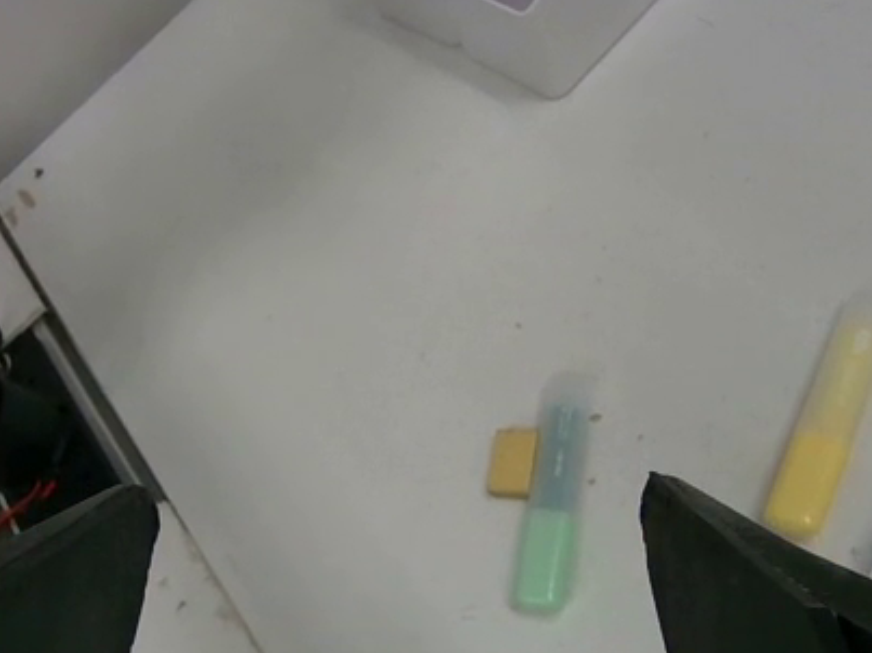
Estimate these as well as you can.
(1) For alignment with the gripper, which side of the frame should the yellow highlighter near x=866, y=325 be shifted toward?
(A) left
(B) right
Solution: (A) left
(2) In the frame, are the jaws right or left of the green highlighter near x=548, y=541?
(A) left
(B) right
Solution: (A) left
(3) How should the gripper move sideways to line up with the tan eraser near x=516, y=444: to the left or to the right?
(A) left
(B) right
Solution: (B) right
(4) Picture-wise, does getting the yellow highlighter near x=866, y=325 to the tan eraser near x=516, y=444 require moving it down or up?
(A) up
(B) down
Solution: (B) down
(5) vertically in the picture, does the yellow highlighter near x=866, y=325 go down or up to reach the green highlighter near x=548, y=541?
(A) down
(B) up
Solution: (A) down
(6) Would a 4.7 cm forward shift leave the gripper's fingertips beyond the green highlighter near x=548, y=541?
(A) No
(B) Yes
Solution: (A) No
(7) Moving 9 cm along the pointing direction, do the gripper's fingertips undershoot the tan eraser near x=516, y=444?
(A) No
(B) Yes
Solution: (B) Yes
